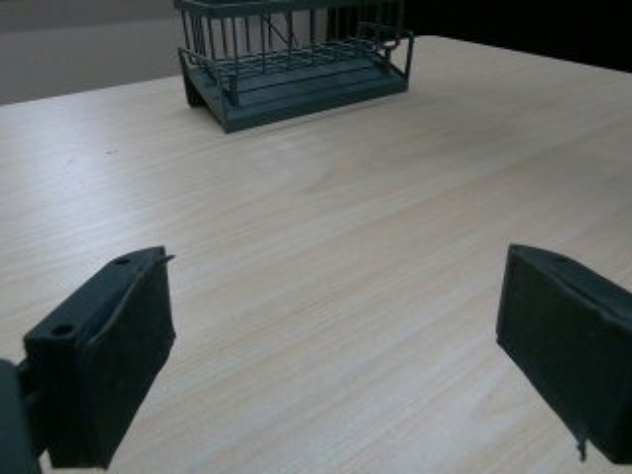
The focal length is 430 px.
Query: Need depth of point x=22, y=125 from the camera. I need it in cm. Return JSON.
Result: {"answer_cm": 41.0}
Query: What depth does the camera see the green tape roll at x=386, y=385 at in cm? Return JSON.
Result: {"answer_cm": null}
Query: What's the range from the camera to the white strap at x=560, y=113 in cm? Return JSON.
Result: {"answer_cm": null}
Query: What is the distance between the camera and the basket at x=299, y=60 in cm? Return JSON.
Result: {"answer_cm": 50.8}
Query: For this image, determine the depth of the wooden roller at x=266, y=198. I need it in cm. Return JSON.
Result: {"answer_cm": null}
